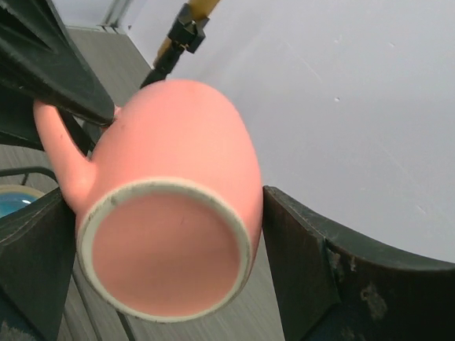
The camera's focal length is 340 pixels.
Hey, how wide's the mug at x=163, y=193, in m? 0.070 m
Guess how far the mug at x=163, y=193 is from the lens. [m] 0.100 m
